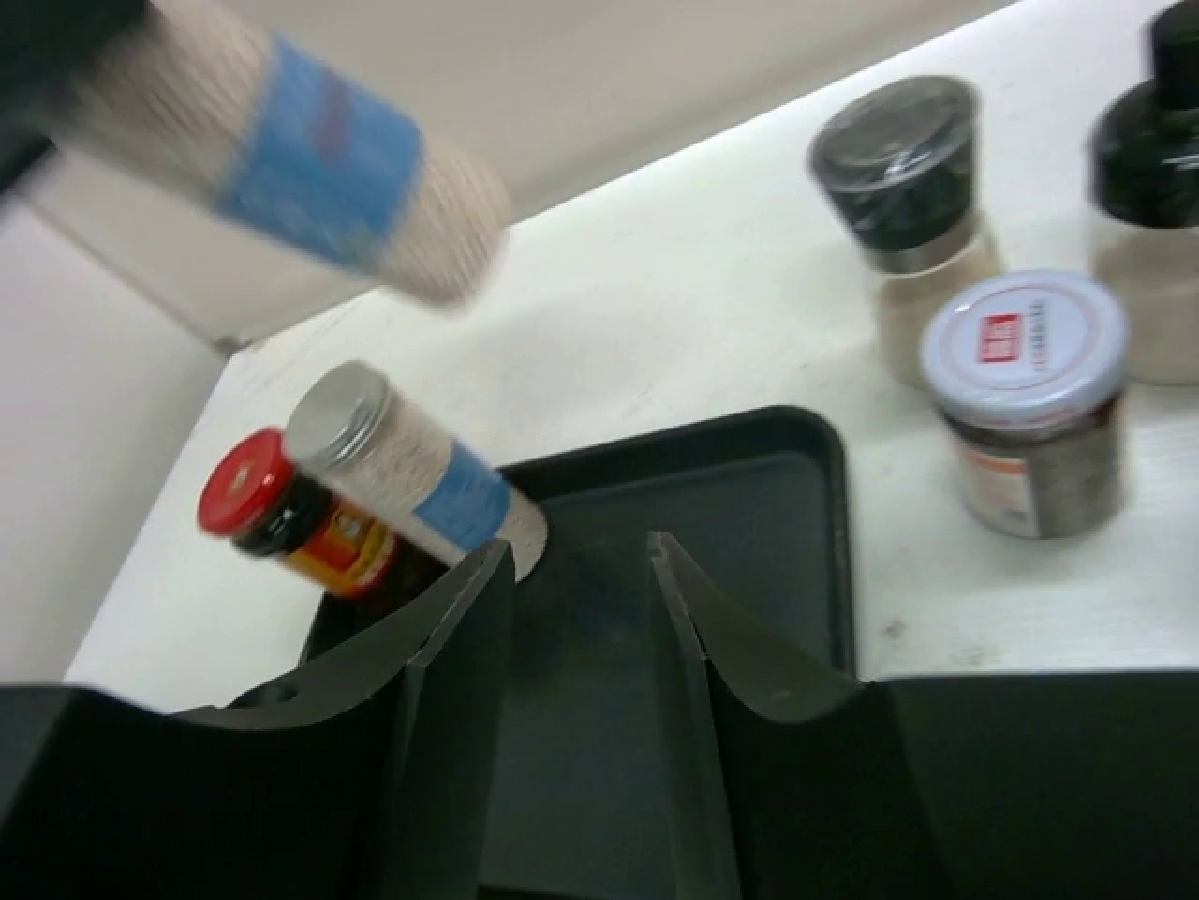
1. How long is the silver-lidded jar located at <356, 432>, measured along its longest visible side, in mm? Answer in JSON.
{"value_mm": 155}
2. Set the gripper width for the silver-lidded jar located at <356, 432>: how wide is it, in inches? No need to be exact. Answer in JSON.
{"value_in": 2}
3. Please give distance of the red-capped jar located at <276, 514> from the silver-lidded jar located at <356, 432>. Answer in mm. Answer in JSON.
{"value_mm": 83}
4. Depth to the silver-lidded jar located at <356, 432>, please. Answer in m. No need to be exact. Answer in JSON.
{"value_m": 0.34}
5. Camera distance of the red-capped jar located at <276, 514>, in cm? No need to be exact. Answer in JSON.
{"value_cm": 38}
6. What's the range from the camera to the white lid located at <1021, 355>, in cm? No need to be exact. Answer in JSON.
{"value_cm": 24}
